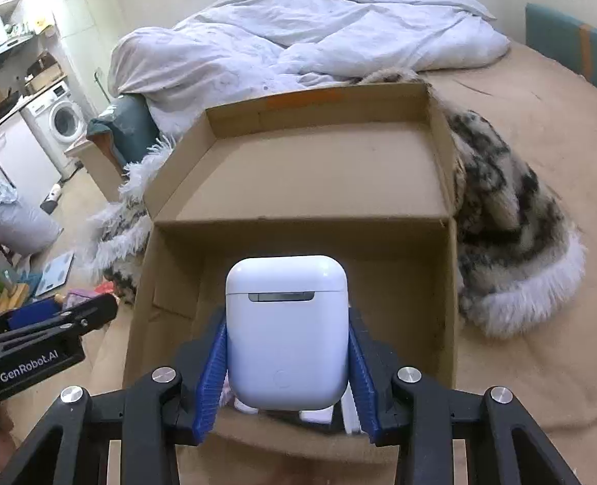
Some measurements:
camera to pixel (481, 279) longer than camera to pixel (237, 314)?
yes

does pixel (260, 275) exceed 6 centimetres in distance from the camera
yes

camera to pixel (255, 188) longer than camera to pixel (116, 9)?
no

